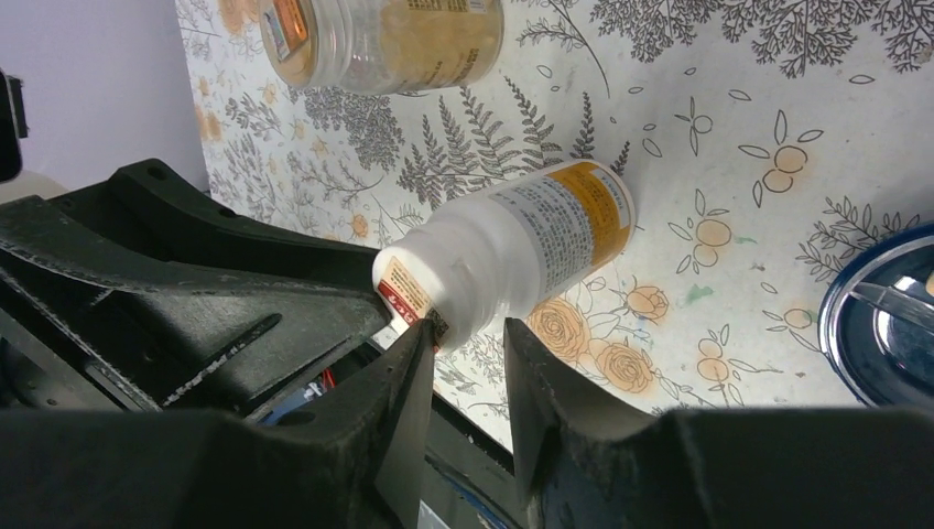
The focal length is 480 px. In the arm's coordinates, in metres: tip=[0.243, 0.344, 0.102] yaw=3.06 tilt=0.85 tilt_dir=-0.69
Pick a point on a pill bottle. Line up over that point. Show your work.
Pill bottle: pixel (520, 237)
Spot straight below the gripper: (468, 328)
Offset right in the picture ≈ -0.002 m
Offset up in the picture ≈ 0.022 m
Picture right, in the arm's axes = (cos(yaw), sin(yaw)) = (cos(3.06), sin(3.06)) = (-0.997, 0.082)
Picture up, in the arm's axes = (-sin(yaw), cos(yaw)) = (-0.082, -0.997)
Move = offset right × picture right + offset up × picture up = -0.002 × (-0.997, 0.082) + 0.022 × (-0.082, -0.997) = (0.000, -0.022) m
Goal = tip + move = (0.243, 0.344) + (0.000, -0.022) = (0.243, 0.322) m
Distance to move = √(0.000² + (-0.022)²) = 0.022 m
Lined up before moving (within 0.02 m)? 0.022 ≥ 0.02, so no
